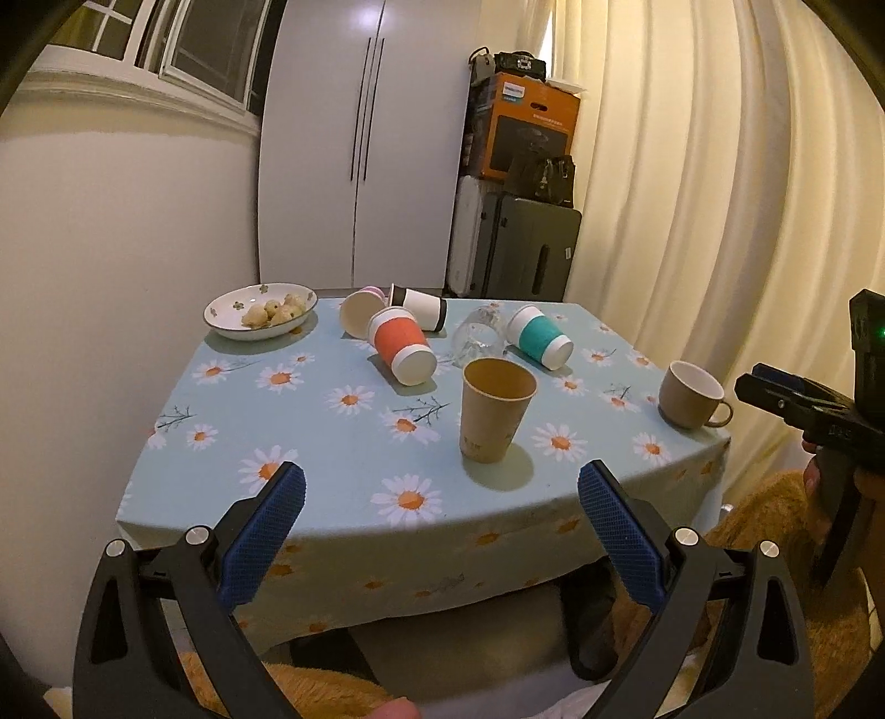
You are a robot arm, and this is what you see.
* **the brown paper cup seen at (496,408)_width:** 5.7 centimetres
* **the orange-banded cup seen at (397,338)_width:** 6.0 centimetres
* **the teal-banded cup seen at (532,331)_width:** 6.5 centimetres
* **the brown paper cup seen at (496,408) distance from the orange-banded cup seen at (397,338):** 18.0 centimetres
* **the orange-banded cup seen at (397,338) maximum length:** 11.1 centimetres
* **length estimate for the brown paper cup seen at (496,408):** 10.3 centimetres
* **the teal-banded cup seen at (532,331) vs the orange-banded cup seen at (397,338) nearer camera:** the orange-banded cup
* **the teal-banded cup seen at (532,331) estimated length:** 10.6 centimetres
